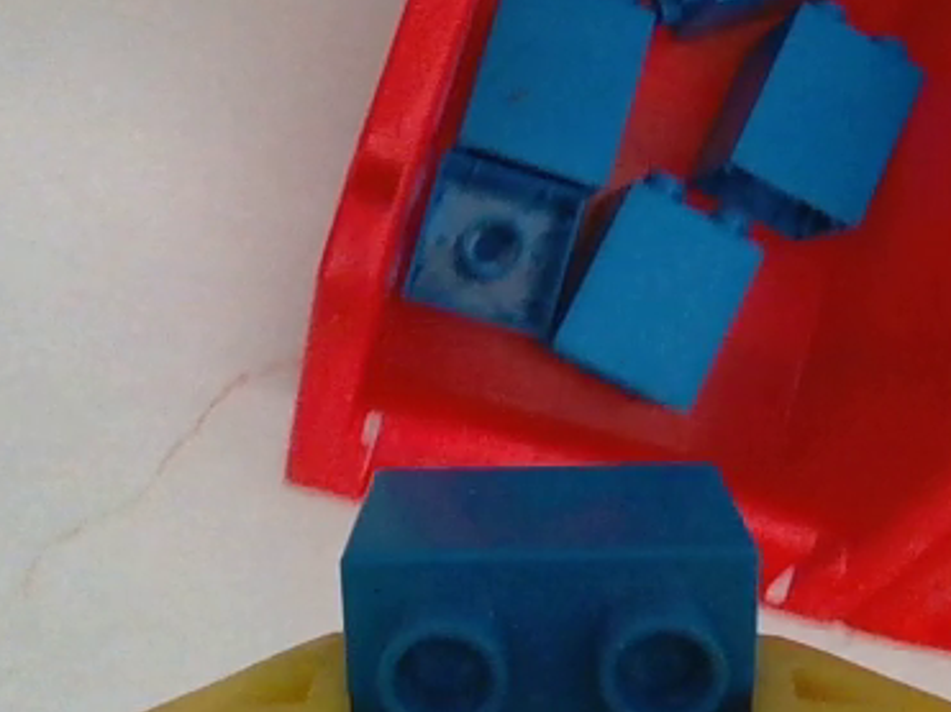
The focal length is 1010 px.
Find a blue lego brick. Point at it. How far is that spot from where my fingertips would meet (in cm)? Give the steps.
Where the fingertips would meet: at (556, 696), depth ≈ 9.4 cm
Blue lego brick: at (552, 618), depth ≈ 7.5 cm
Forward = object depth − fingertip depth = 7.5 − 9.4 = -1.9 cm
Right of the fingertips ≈ -0.1 cm
Down from the fingertips ≈ -1.3 cm
Distance = √(forward² + right² + down²) = √((-1.9)² + (-0.1)² + (-1.3)²) = 2.3 cm
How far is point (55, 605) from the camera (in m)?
0.217
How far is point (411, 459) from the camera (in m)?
0.186
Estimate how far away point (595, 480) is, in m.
0.088
